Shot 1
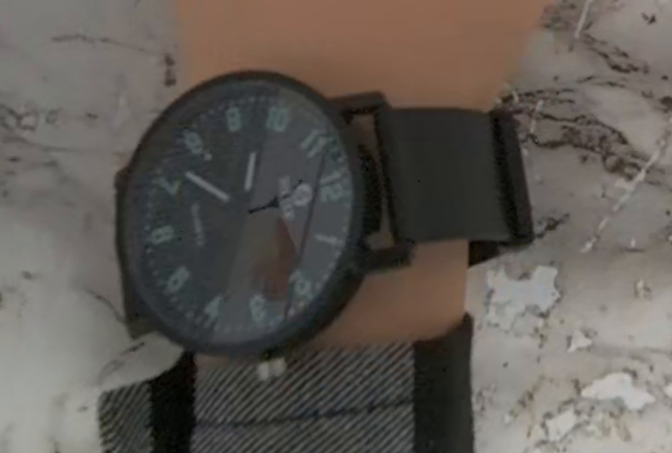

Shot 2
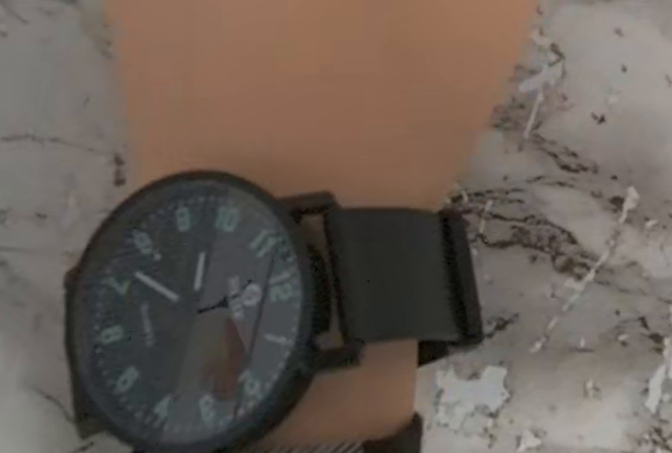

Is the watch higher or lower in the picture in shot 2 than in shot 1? lower
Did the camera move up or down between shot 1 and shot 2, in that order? up
